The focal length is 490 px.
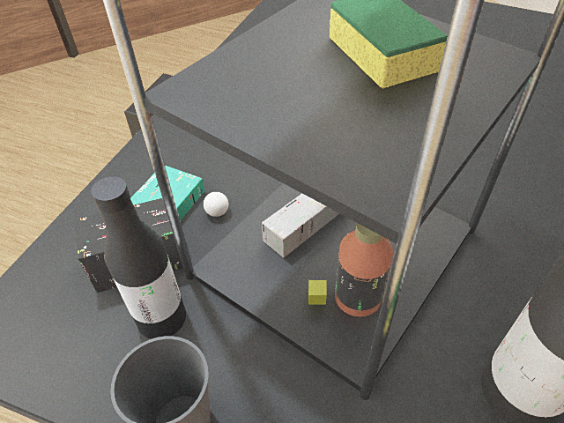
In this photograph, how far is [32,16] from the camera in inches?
93.80

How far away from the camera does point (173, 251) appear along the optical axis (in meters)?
0.643

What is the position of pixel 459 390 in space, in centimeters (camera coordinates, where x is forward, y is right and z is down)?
(55.2, 20.3, 20.5)

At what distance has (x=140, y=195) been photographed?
0.729 meters

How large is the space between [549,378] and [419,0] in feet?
3.316

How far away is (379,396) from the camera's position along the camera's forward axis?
55.2cm

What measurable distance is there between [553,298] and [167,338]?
34.9 cm

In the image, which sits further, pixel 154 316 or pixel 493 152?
pixel 493 152

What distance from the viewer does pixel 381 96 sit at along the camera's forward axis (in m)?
0.449

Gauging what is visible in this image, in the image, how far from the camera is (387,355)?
57.0cm

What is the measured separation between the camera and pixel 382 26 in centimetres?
45.6

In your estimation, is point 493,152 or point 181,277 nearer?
point 181,277

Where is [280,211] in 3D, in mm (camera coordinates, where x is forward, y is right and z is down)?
(670, -1, -1)

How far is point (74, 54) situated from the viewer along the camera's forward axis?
2574 millimetres

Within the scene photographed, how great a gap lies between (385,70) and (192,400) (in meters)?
0.403

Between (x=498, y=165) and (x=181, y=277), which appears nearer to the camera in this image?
(x=498, y=165)

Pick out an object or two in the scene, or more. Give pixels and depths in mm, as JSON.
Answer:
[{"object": "sponge", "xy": [387, 40], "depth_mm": 440}, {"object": "bottle", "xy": [362, 271], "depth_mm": 534}, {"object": "block", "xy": [317, 292], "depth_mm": 605}]

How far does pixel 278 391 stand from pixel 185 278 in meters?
0.199
